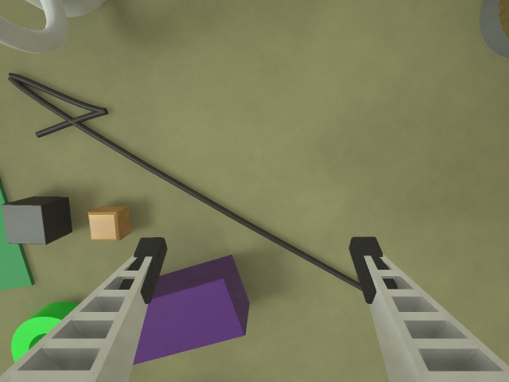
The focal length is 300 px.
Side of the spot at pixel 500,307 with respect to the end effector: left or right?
Right

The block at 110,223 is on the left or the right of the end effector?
Left

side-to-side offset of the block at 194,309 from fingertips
1.5 inches to the left

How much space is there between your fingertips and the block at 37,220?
About 6.0 inches

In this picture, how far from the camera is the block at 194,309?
About 7.0 inches

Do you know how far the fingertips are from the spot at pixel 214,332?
About 3.8 inches

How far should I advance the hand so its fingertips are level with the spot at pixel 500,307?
About 1.4 inches

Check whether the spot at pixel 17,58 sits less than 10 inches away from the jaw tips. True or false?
True

